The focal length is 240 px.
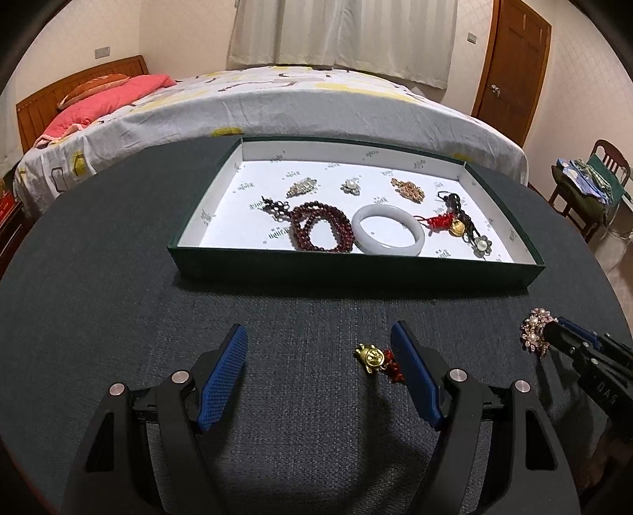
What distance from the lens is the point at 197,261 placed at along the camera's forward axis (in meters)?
0.15

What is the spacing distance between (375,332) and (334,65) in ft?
6.20

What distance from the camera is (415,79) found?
1329 mm

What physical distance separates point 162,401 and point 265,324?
9.7 cm

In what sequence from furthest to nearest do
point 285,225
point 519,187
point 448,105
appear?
point 448,105 → point 519,187 → point 285,225

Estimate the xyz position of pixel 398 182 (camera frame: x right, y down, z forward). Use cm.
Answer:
(10.1, -10.5, 28.4)

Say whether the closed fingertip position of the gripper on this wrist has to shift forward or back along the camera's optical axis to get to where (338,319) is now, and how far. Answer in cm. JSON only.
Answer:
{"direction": "forward", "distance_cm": 2.6}

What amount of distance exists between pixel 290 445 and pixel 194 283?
13.0cm

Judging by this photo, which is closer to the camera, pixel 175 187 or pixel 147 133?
pixel 175 187

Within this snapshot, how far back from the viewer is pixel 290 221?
216 millimetres

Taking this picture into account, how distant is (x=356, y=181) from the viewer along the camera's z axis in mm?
276

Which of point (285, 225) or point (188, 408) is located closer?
point (188, 408)

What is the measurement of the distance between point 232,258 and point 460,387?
13.8 cm

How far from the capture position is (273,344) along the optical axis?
0.14 metres

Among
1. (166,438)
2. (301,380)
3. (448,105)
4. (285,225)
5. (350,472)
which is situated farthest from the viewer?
(448,105)

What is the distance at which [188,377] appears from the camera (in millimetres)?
67

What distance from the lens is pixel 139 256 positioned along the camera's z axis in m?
0.18

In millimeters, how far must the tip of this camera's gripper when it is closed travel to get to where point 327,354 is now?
22

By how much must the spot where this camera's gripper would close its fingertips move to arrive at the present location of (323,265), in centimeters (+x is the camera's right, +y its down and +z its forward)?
(0.3, -3.5, 2.1)

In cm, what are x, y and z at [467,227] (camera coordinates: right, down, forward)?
(16.0, -4.1, 22.6)

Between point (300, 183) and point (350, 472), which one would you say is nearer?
point (350, 472)

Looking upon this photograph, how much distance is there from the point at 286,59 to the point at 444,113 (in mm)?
1461

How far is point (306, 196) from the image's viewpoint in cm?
24.6

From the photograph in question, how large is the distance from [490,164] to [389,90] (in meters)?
0.41

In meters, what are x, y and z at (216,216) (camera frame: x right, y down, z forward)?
(-0.099, -0.047, 0.215)

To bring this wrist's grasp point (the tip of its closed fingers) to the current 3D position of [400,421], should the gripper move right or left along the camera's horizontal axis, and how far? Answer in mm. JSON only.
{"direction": "right", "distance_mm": 46}

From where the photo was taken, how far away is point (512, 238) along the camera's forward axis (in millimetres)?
209
